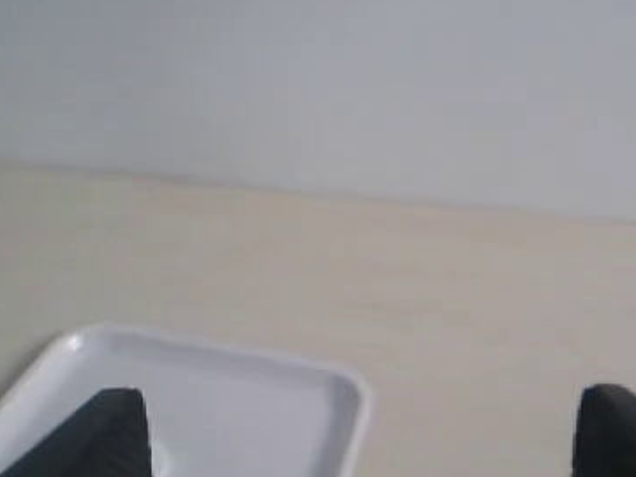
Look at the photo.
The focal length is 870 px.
Q: How far does the camera sit from the white tray at (272, 439)? Tell me briefly.
A: That's 471 mm.
Q: I want to know how far the surface at (453, 46) is from the surface at (316, 303). Tell me briefly.
A: Close to 201 mm.
Q: How far is the surface at (171, 206) from where the picture was taken? Tell me briefly.
A: Somewhere near 671 mm.
